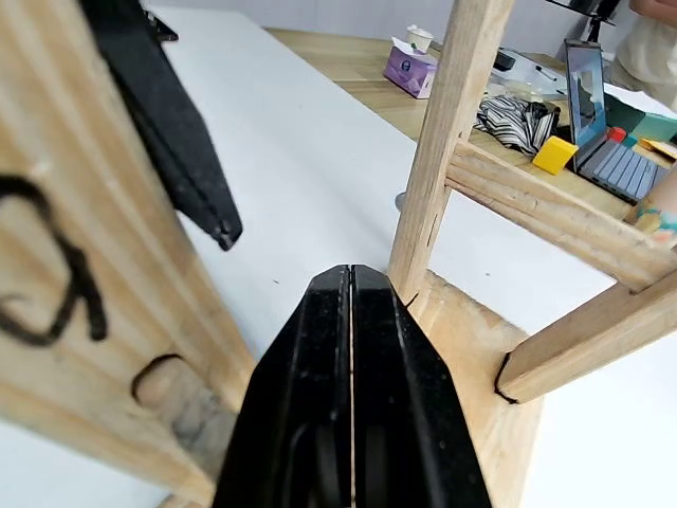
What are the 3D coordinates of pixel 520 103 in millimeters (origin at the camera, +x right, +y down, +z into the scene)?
(340, -312, 623)

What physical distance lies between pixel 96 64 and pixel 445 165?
15.7cm

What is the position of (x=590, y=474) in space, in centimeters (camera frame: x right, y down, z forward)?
(15.5, 13.3, 20.1)

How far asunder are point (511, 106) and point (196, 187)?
2.324 ft

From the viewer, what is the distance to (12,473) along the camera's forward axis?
145 millimetres

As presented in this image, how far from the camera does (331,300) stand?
0.079m

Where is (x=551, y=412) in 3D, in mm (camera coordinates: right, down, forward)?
(144, 103, 225)

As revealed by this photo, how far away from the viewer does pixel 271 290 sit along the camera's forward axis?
9.49 inches

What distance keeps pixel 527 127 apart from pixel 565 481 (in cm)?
58.7

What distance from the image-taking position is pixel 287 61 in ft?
1.845

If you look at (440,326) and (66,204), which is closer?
(66,204)

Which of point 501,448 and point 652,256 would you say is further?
point 501,448

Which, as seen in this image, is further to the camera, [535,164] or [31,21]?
[535,164]

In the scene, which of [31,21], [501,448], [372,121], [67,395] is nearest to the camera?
[31,21]

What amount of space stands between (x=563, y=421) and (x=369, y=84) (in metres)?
0.623

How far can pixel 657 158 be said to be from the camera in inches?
27.95

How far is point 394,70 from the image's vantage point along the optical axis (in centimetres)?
66.3

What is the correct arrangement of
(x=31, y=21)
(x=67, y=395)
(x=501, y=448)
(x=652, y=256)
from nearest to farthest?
(x=31, y=21) < (x=67, y=395) < (x=652, y=256) < (x=501, y=448)

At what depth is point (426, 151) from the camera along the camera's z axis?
171 millimetres

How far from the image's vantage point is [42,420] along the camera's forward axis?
0.195ft

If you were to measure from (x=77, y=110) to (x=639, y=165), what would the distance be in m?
0.855

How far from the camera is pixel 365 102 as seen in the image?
56.5 cm
